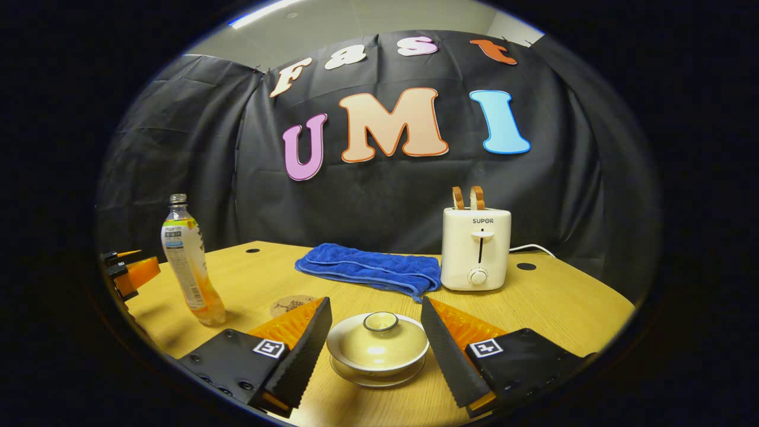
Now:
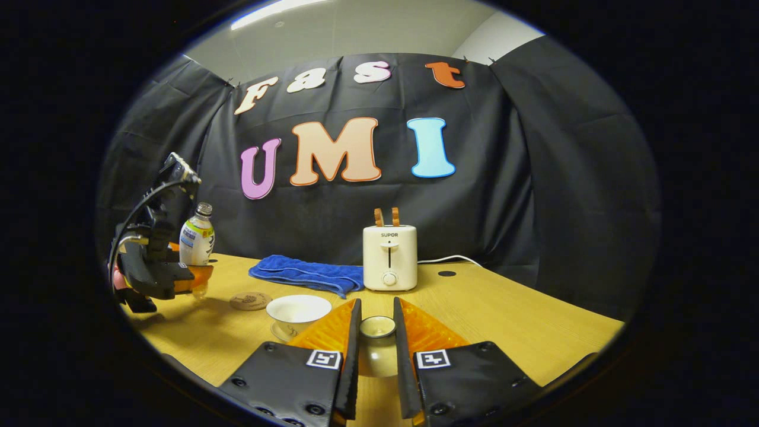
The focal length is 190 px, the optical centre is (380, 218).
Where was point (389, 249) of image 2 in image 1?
[481, 239]
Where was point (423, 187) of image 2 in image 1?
[496, 164]
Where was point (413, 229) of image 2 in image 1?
[507, 213]
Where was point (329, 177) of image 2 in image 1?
[388, 151]
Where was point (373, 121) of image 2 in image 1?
[432, 91]
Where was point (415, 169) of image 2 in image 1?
[487, 144]
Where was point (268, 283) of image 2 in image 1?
[320, 280]
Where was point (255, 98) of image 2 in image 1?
[290, 79]
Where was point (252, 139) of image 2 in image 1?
[294, 117]
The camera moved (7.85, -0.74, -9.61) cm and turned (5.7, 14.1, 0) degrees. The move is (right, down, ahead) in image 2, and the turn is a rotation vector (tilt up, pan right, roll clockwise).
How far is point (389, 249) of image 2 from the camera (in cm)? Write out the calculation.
In image 1: (481, 239)
Lens distortion: too large to triangulate
Estimated depth ≈ 42.7 cm
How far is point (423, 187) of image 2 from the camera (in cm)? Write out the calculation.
In image 1: (496, 164)
Lens distortion: too large to triangulate
Estimated depth ≈ 71.5 cm
